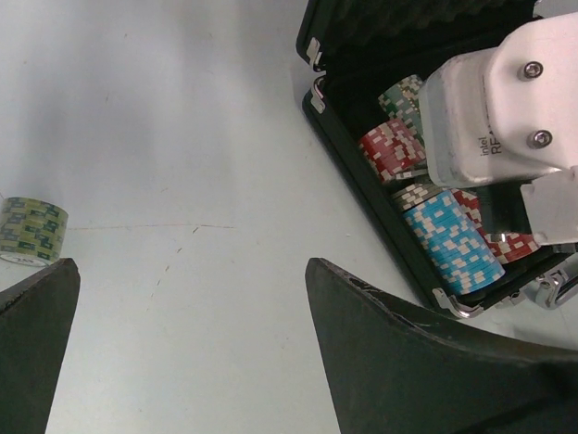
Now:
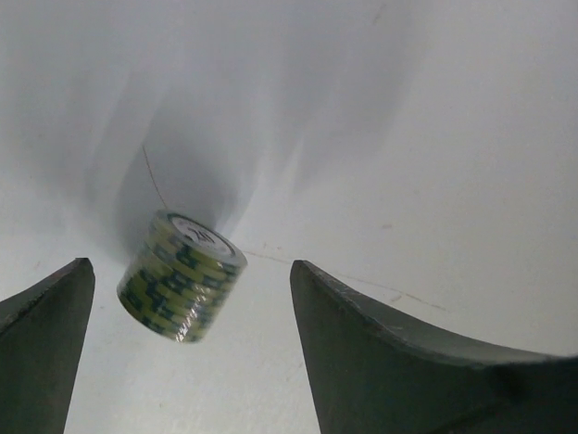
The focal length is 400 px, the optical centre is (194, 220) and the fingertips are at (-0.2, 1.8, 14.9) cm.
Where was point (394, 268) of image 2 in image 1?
[183, 211]
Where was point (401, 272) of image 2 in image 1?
[189, 212]
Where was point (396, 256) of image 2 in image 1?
[181, 204]
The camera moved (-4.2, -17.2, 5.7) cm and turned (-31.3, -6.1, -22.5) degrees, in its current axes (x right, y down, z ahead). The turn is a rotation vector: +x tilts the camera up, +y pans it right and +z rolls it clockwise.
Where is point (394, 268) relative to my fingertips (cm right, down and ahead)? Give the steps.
Same point in image 1: (183, 211)
Lens distortion: small
Without the rotation = (183, 211) rotated by (31.3, 6.1, 22.5) degrees = (282, -25)
Parallax in y = -25 − 268 = -293 px
Pixels from centre = -25 − 220 = -245 px
Depth = (focal length × move down − pixels from centre × move ahead) / parallax = (400 × (-17.2) − (-245) × 5.7) / (-293) = (-6880 − (-1396.5)) / (-293) = -5483.5 / (-293) = 18.7 cm
Right of the camera = (x − centre x) × depth / focal length = (394 − 194) × 18.7 / 400 = 9.3 cm
Down from the camera = (y − centre y) × depth / focal length = (268 − 220) × 18.7 / 400 = 2.2 cm
Offset = (right, down, depth) − fingertips = (9.3, 2.2, 18.7) − (-0.2, 1.8, 14.9) = (9.5, 0.4, 3.8) cm
Between the fingers? no
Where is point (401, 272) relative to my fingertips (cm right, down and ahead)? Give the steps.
Same point in image 1: (189, 212)
Lens distortion: small
Without the rotation = (189, 212) rotated by (31.3, 6.1, 22.5) degrees = (288, -21)
Parallax in y = -21 − 272 = -293 px
Pixels from centre = -21 − 220 = -241 px
Depth = (focal length × move down − pixels from centre × move ahead) / parallax = (400 × (-17.2) − (-241) × 5.7) / (-293) = (-6880 − (-1373.7)) / (-293) = -5506.3 / (-293) = 18.8 cm
Right of the camera = (x − centre x) × depth / focal length = (401 − 194) × 18.8 / 400 = 9.7 cm
Down from the camera = (y − centre y) × depth / focal length = (272 − 220) × 18.8 / 400 = 2.4 cm
Offset = (right, down, depth) − fingertips = (9.7, 2.4, 18.8) − (-0.2, 1.8, 14.9) = (9.9, 0.6, 3.9) cm
Between the fingers? no
